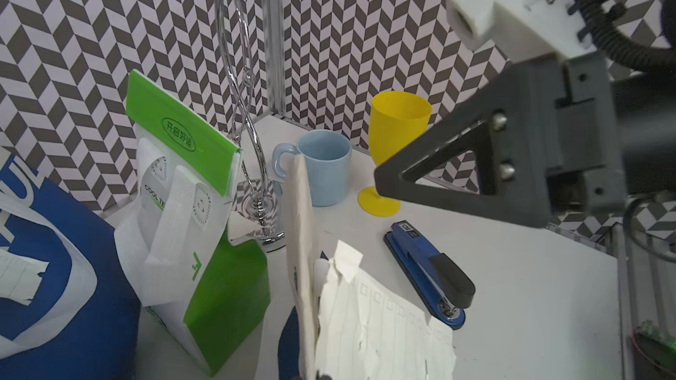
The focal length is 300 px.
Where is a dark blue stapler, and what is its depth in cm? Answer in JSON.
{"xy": [445, 289], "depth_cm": 36.4}
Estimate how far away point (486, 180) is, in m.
0.16
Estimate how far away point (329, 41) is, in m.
0.61
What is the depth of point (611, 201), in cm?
12.9
